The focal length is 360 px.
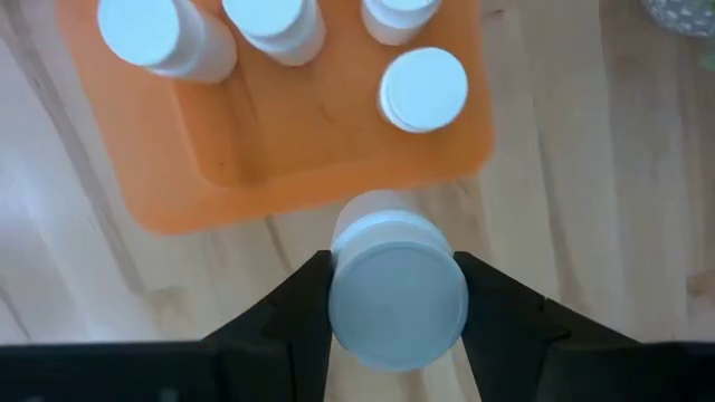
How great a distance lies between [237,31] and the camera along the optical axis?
0.727 ft

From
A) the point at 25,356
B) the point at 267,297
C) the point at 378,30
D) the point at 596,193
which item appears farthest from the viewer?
the point at 596,193

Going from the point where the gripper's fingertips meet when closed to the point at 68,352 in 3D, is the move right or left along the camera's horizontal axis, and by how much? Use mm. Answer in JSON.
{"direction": "left", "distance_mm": 38}

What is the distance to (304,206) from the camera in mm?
249

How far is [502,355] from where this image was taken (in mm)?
75

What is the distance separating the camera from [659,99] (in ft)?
0.76

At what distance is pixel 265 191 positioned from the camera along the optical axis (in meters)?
0.25

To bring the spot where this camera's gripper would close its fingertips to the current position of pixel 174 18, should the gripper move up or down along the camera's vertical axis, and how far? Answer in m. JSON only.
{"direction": "up", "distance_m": 0.099}

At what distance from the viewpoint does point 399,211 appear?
0.355 ft

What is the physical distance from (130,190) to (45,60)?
127 mm

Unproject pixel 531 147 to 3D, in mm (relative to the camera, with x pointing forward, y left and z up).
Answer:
(239, -113, 38)

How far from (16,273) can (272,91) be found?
0.23 meters

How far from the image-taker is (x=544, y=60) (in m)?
0.23

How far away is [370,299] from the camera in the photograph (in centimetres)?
8.9

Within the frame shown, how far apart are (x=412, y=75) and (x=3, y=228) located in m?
0.30

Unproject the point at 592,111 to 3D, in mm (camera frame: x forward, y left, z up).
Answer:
(233, -151, 61)

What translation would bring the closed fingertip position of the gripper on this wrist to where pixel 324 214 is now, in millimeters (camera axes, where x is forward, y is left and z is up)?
(141, 35, 12)

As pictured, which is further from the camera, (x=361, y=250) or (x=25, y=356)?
(x=361, y=250)

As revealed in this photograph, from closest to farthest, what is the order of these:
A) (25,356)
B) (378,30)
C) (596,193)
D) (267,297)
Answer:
(25,356), (267,297), (378,30), (596,193)

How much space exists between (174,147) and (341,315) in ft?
0.67

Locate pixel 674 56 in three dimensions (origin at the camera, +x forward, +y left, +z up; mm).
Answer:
(225, -197, 93)

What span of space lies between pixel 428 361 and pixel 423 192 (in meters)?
0.16

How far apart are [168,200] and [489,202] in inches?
7.87

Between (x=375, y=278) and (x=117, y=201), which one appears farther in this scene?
(x=117, y=201)

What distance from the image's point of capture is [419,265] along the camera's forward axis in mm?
88

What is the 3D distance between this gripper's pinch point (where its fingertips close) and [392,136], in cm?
14.3

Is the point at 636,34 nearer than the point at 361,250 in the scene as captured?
No
